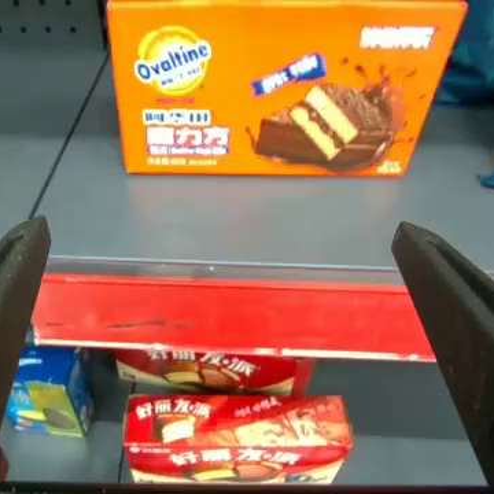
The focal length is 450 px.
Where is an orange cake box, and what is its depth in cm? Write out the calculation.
Position in the image: (283, 83)
Opposite edges: (115, 87), (435, 87)
Apparent size = 435 - 115 = 320 px
Real size: about 17.2 cm
Distance = focal length * real size / apparent size = 450 * 17.2 / 320 = 24.2 cm
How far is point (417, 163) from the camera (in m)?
0.299
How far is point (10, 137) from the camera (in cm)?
31.8
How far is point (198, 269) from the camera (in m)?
0.231
